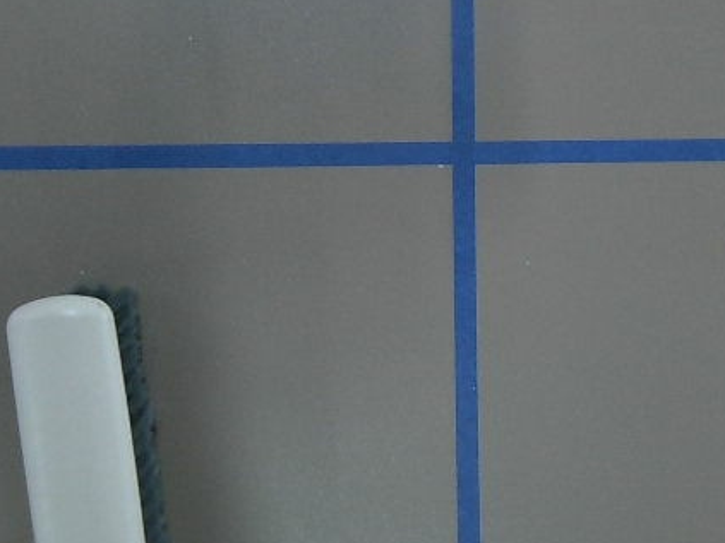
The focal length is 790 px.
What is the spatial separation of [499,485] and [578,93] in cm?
17.7

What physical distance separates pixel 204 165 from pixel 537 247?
0.149m

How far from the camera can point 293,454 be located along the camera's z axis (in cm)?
34.3

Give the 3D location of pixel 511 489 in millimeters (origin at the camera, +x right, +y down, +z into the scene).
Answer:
(66, 97, 351)

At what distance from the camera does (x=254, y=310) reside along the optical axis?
342 mm

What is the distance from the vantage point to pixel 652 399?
35.4cm

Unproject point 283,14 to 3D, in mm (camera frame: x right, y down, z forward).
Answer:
(-34, -110, 340)

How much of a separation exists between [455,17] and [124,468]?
0.230 metres

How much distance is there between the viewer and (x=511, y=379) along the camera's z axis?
1.147 feet

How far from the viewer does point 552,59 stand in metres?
0.347

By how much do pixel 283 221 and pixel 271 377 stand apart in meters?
0.068

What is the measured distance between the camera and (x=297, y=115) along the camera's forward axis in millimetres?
341

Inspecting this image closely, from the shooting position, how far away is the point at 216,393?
0.341m

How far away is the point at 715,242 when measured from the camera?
35.4 cm

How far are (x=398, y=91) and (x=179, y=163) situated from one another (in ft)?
0.325

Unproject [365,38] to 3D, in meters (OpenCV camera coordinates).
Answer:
(0.001, -0.100, 0.342)

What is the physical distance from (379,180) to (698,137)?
0.472 ft

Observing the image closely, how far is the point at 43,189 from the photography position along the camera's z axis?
33.6 cm
